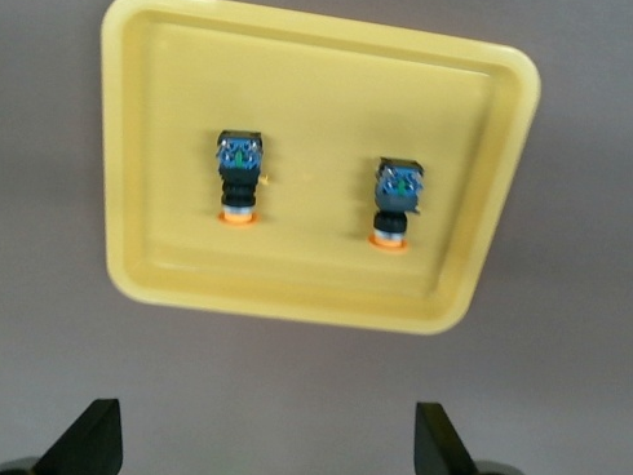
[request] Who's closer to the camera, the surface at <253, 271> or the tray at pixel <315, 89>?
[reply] The tray at pixel <315, 89>
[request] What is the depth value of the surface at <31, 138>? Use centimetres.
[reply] 41.8 centimetres
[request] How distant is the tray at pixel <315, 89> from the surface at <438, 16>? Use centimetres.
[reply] 11.0 centimetres
